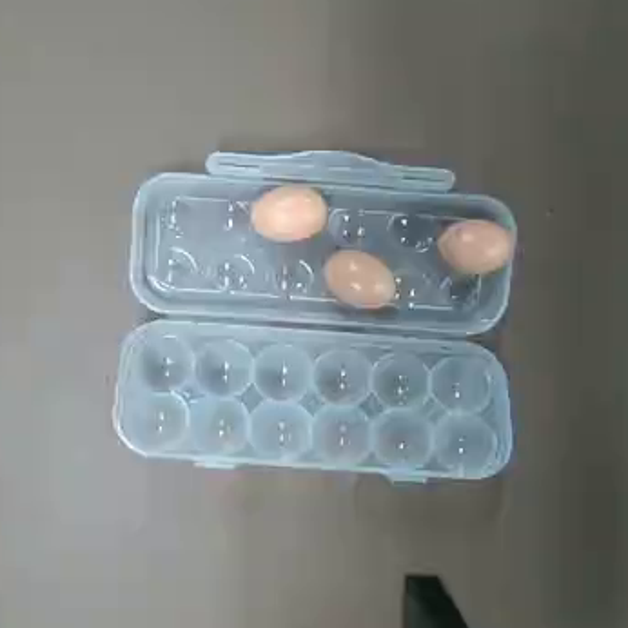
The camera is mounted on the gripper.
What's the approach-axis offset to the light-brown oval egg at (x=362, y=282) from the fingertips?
Approximately 15.8 in
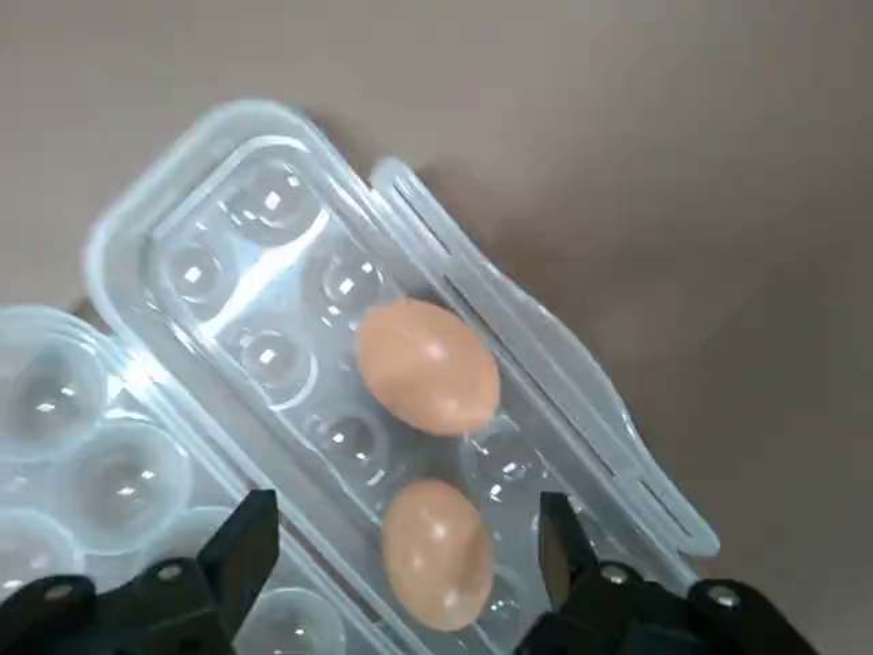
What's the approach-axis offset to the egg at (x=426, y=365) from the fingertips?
Approximately 1.3 in
